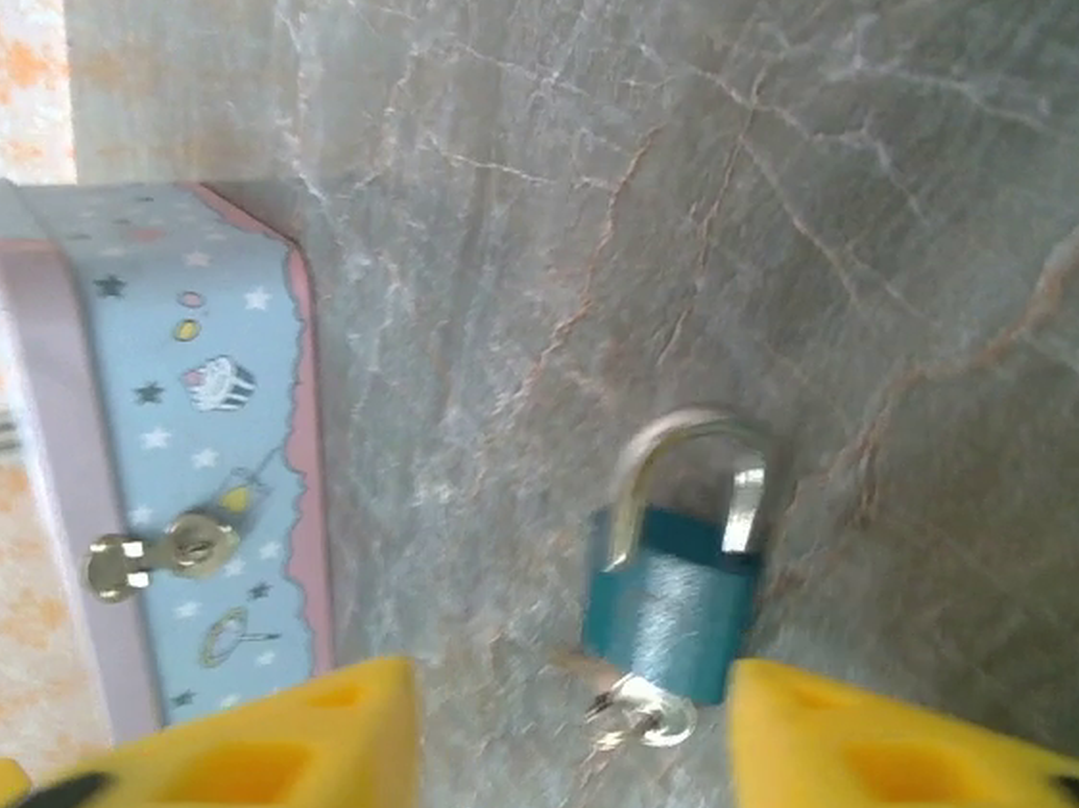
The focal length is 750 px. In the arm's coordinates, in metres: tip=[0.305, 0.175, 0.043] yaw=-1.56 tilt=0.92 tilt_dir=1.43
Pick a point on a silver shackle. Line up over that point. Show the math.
Silver shackle: at (694, 467)
Going straight down, the gripper lands at: (707, 627)
Offset right in the image ≈ -0.012 m
Offset up in the image ≈ 0.018 m
Image right, in the arm's axes = (cos(yaw), sin(yaw)) = (cos(-1.56), sin(-1.56)) = (0.011, -1.000)
Image up, in the arm's axes = (-sin(yaw), cos(yaw)) = (1.000, 0.011)
Move = offset right × image right + offset up × image up = -0.012 × (0.011, -1.000) + 0.018 × (1.000, 0.011) = (0.018, 0.012) m
Goal = tip + move = (0.305, 0.175) + (0.018, 0.012) = (0.323, 0.187) m
Length of the move = √(0.018² + 0.012²) = 0.022 m
Lined up to begin with (within 0.02 m)? 0.022 ≥ 0.02, so no
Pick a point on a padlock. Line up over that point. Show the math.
Padlock: at (669, 615)
Going straight down, the gripper lands at: (707, 627)
Offset right in the image ≈ -0.005 m
Offset up in the image ≈ 0.000 m
Image right, in the arm's axes = (cos(yaw), sin(yaw)) = (cos(-1.56), sin(-1.56)) = (0.011, -1.000)
Image up, in the arm's axes = (-sin(yaw), cos(yaw)) = (1.000, 0.011)
Move = offset right × image right + offset up × image up = -0.005 × (0.011, -1.000) + 0.000 × (1.000, 0.011) = (0.000, 0.005) m
Goal = tip + move = (0.305, 0.175) + (0.000, 0.005) = (0.305, 0.180) m
Length of the move = √(0.000² + 0.005²) = 0.005 m
Lined up to begin with (within 0.02 m)? 0.005 < 0.02, so yes
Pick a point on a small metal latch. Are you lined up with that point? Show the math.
Small metal latch: at (156, 559)
Going straight down, the gripper lands at: (707, 627)
Offset right in the image ≈ -0.165 m
Offset up in the image ≈ -0.047 m (measured parallel to the ground, though from here the point appears above the landing spot)
Image right, in the arm's axes = (cos(yaw), sin(yaw)) = (cos(-1.56), sin(-1.56)) = (0.011, -1.000)
Image up, in the arm's axes = (-sin(yaw), cos(yaw)) = (1.000, 0.011)
Move = offset right × image right + offset up × image up = -0.165 × (0.011, -1.000) + (-0.047) × (1.000, 0.011) = (-0.049, 0.164) m
Goal = tip + move = (0.305, 0.175) + (-0.049, 0.164) = (0.256, 0.339) m
Length of the move = √((-0.049)² + 0.164²) = 0.171 m
Lined up (within 0.02 m)? 0.171 ≥ 0.02, so no
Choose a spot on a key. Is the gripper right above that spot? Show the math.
Key: at (636, 718)
Going straight down, the gripper lands at: (707, 627)
Offset right in the image ≈ -0.019 m
Offset up in the image ≈ -0.033 m
Image right, in the arm's axes = (cos(yaw), sin(yaw)) = (cos(-1.56), sin(-1.56)) = (0.011, -1.000)
Image up, in the arm's axes = (-sin(yaw), cos(yaw)) = (1.000, 0.011)
Move = offset right × image right + offset up × image up = -0.019 × (0.011, -1.000) + (-0.033) × (1.000, 0.011) = (-0.033, 0.019) m
Goal = tip + move = (0.305, 0.175) + (-0.033, 0.019) = (0.272, 0.194) m
Length of the move = √((-0.033)² + 0.019²) = 0.038 m
Lined up (within 0.02 m)? 0.038 ≥ 0.02, so no
